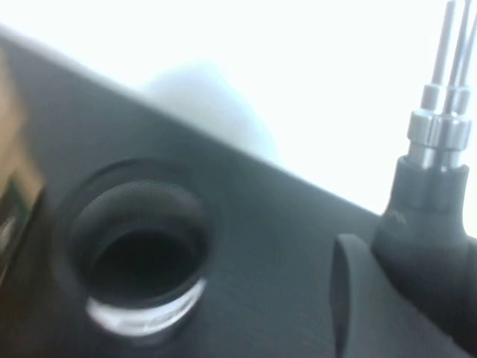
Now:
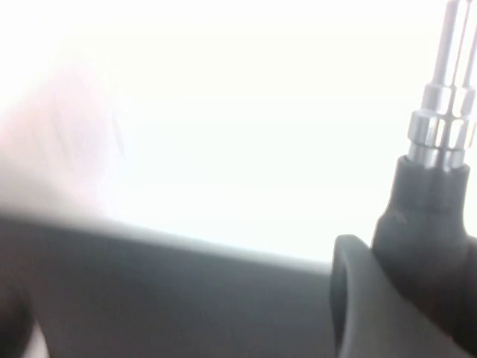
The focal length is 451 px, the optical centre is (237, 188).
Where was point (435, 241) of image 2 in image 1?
moved
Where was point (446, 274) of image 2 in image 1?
on the gripper
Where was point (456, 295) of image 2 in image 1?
on the gripper
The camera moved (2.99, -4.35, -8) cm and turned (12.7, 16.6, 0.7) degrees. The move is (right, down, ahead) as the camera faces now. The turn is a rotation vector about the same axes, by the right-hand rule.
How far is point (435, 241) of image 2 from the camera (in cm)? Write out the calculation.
Same point in image 1: it moved, so can't triangulate
Depth ≈ 9.3 cm
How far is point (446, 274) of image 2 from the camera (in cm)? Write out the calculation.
Same point in image 1: it moves with the camera, so can't triangulate
Depth ≈ 9.2 cm
